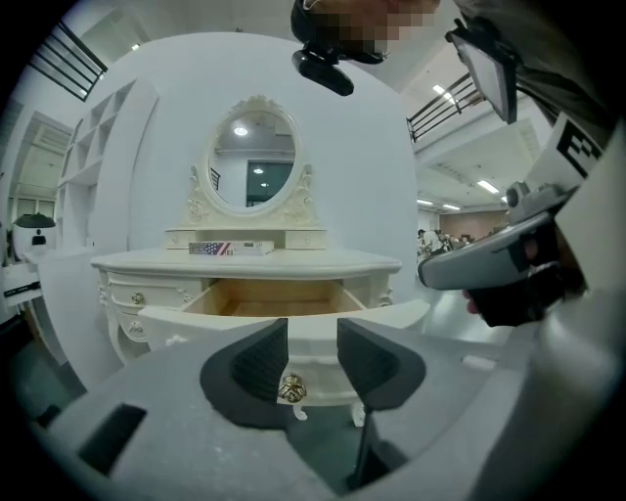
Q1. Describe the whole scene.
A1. A gripper with dark jaws is in front of an ornate cream dressing table with an oval mirror, and a box with a striped pattern lies on its top. Behind it is a curved white wall, with shelving to the left and a large, brightly lit room to the right. Part of a person, with the face blurred out, and some dark equipment can be seen at the top and right.

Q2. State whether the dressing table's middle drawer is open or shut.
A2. It's open.

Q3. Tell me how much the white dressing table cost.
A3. The photo can't show what the dressing table cost.

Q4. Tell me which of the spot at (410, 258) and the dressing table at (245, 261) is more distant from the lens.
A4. the spot at (410, 258)

